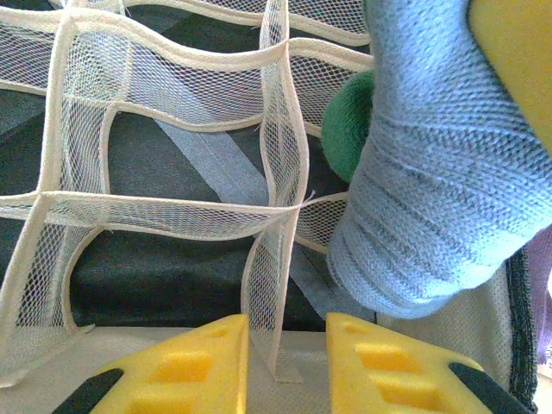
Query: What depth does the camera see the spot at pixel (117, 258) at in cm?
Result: 17.4 centimetres
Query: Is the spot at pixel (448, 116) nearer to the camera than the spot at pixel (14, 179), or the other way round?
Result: the spot at pixel (448, 116)
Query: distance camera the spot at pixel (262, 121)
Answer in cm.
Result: 18.4 centimetres
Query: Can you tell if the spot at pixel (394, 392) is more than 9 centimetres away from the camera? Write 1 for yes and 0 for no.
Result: 0
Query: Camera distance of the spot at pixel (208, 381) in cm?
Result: 6.1 centimetres
